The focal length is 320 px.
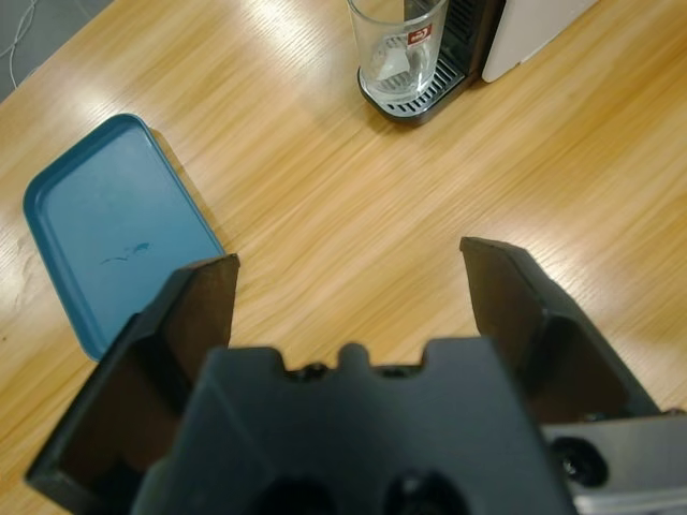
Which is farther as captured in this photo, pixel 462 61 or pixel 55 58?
pixel 55 58

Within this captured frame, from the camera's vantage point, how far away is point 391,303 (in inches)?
11.52

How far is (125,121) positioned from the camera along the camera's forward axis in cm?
35.1

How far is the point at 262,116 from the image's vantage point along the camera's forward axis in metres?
0.337

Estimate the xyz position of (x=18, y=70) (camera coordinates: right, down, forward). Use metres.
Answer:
(-1.603, -1.005, 1.440)

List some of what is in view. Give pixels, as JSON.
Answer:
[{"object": "glass", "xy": [395, 54]}]

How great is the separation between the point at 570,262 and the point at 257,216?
0.294 meters

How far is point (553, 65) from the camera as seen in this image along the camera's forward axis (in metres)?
0.303

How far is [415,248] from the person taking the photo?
29.7cm

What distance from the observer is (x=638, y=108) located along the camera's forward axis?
11.27 inches

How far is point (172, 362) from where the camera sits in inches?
3.10

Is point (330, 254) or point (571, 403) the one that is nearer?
point (571, 403)

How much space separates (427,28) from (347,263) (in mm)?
187

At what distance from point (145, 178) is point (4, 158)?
0.697ft

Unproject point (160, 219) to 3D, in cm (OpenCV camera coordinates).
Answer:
(-20.0, -6.2, 33.5)

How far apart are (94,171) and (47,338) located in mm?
189

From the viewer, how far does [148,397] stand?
7.4 cm

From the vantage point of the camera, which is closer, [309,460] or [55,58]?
[309,460]
